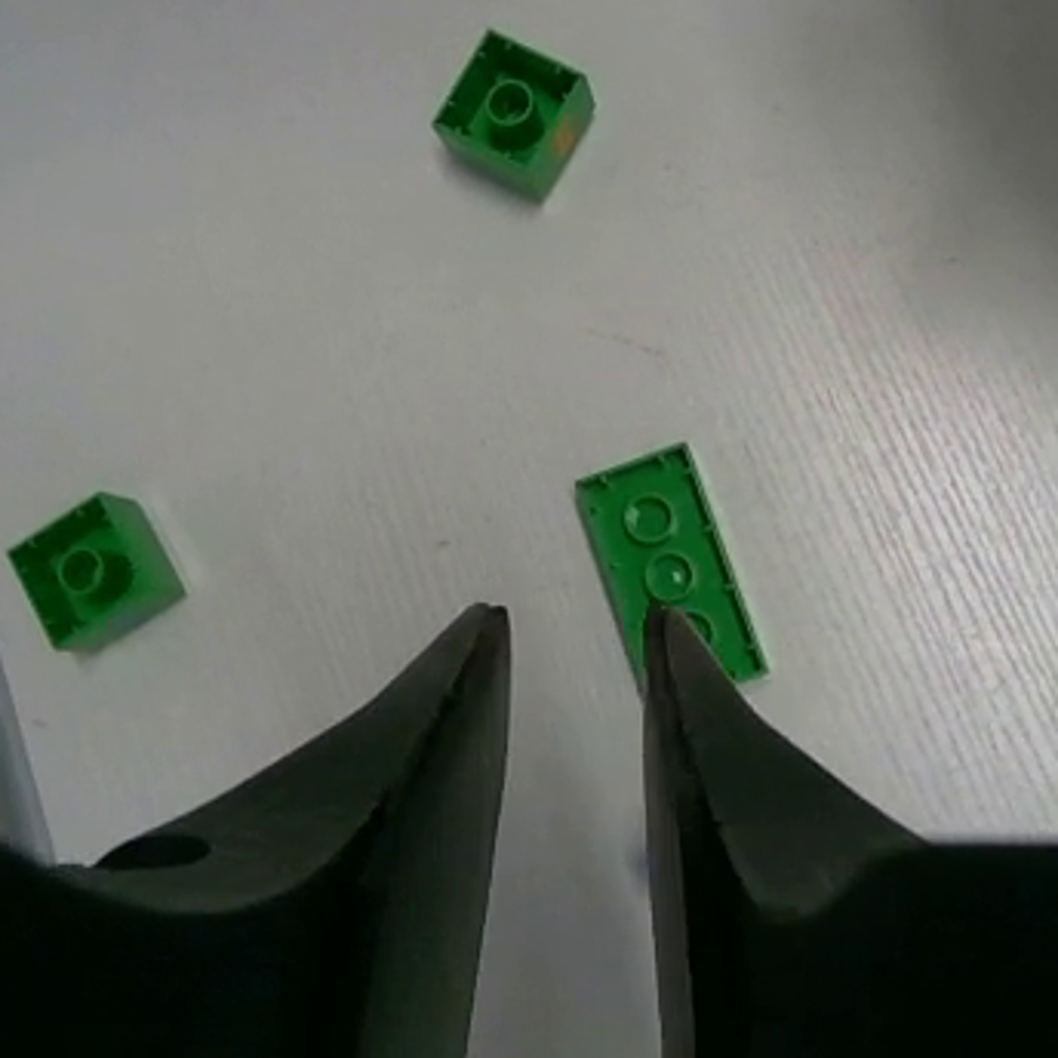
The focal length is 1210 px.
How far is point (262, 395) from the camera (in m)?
0.345
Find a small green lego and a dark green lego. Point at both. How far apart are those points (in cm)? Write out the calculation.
Small green lego: pixel (518, 112), depth ~ 33.6 cm
Dark green lego: pixel (93, 573), depth ~ 32.7 cm
Gap in the image plane ~ 17.2 cm
Depth gap = 33.6 - 32.7 = 0.9 cm
Distance = sqrt(gap in the image plane**2 + depth gap**2) = sqrt(17.2**2 + 0.9**2) = 17.2 cm
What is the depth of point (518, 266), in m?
0.340
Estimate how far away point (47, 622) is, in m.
0.320
